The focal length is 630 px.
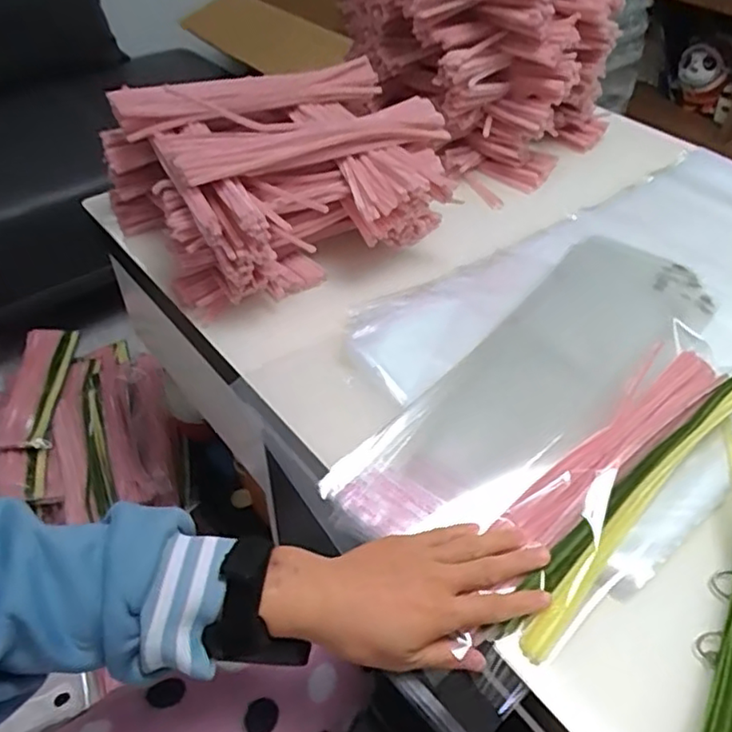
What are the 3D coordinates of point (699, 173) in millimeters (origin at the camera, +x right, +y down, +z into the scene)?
(455, -263, 863)

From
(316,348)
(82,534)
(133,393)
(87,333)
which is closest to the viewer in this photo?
(82,534)

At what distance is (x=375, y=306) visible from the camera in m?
0.63

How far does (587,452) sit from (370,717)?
533 millimetres

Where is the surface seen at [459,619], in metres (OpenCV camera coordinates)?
(0.057, 0.154, 0.384)

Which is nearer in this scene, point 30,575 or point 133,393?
point 30,575

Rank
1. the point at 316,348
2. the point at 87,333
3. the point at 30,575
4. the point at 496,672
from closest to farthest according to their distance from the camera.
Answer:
the point at 30,575 → the point at 496,672 → the point at 316,348 → the point at 87,333

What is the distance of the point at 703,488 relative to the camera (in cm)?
47.8

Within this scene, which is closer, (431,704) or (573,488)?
(431,704)

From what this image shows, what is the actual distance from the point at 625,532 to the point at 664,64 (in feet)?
8.40

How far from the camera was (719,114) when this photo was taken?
2.29m

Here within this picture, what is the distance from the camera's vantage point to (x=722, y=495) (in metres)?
0.48

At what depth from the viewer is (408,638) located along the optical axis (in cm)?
37.2

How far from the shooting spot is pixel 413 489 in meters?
0.48

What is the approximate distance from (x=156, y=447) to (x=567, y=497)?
0.84m

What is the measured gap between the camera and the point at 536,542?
43.9cm

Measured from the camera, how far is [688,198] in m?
0.82

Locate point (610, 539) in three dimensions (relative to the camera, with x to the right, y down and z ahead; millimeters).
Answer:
(171, 121, 442)

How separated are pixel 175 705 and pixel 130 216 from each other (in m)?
0.51

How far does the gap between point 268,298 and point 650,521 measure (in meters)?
0.39

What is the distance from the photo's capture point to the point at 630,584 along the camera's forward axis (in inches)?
17.02

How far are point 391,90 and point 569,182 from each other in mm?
273

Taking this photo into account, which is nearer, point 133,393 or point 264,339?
point 264,339
